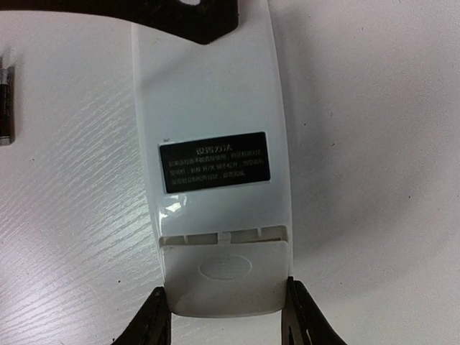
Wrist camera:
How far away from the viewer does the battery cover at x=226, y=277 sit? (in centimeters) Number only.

8.7

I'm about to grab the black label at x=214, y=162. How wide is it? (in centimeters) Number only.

1.7

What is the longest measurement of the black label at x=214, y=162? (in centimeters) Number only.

3.7

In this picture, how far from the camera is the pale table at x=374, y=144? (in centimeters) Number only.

10.2

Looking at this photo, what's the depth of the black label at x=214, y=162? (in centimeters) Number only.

8.5

